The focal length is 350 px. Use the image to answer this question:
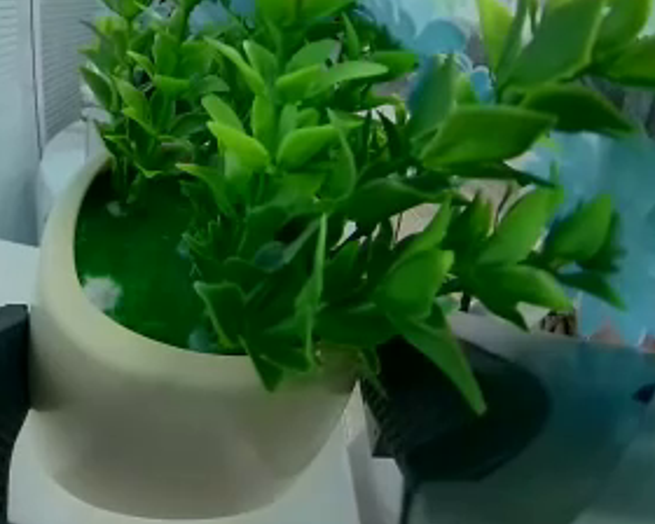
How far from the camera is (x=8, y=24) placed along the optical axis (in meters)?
0.431

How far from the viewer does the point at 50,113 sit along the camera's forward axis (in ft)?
2.402

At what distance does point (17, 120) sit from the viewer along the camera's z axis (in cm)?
59.4

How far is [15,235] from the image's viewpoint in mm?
713

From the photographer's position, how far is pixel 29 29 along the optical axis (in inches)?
20.09

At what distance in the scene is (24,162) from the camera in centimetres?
68.2

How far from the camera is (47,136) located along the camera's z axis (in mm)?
752

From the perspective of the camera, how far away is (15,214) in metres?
0.692
